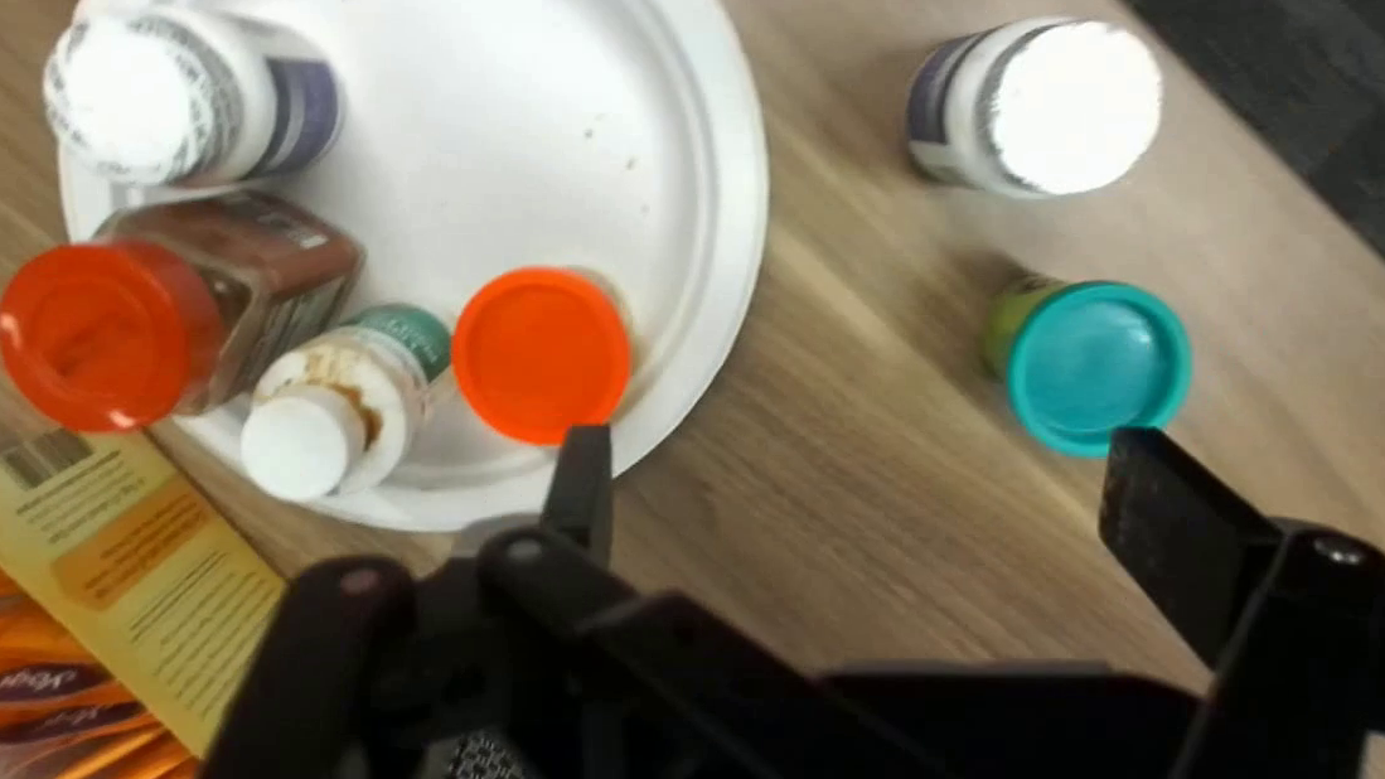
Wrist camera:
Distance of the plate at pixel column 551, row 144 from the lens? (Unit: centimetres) 30.2 centimetres
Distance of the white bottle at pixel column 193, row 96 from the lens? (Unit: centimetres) 21.9 centimetres
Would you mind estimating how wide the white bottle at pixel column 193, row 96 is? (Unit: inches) 1.7 inches
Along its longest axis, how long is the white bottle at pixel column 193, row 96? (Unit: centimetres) 8.4 centimetres
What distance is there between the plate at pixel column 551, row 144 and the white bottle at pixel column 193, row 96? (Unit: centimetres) 11.0 centimetres
